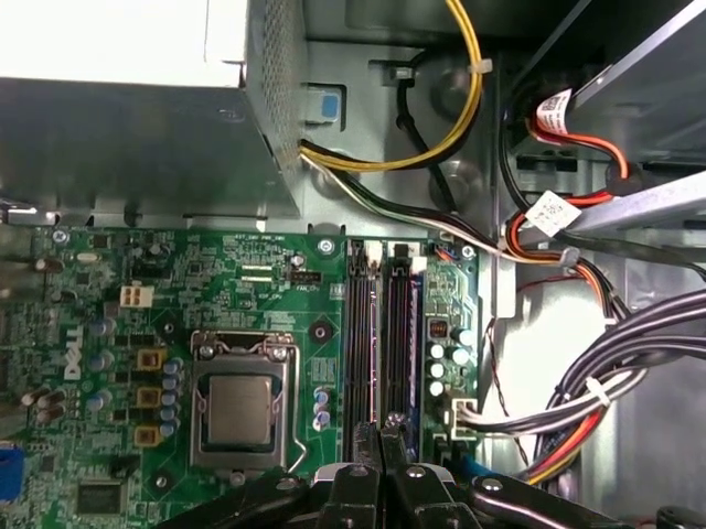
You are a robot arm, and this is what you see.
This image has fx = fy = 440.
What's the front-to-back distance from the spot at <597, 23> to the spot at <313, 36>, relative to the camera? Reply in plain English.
From the viewpoint, the spot at <313, 36> is farther than the spot at <597, 23> by approximately 7.9 centimeters.
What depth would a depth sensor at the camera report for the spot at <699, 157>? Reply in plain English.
Looking through the camera, the spot at <699, 157> is about 22.5 centimeters away.
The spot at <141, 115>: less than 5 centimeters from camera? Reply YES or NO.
NO
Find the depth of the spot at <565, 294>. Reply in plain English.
The estimated depth of the spot at <565, 294> from the camera is 24.1 centimeters.
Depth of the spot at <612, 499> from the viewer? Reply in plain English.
The distance from the camera to the spot at <612, 499> is 23.9 centimeters.
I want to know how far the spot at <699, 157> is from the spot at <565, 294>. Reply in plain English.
From the spot at <699, 157> to the spot at <565, 294> it is 9.7 centimeters.
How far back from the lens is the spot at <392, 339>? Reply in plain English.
The z-distance from the camera to the spot at <392, 339> is 21.5 centimeters.
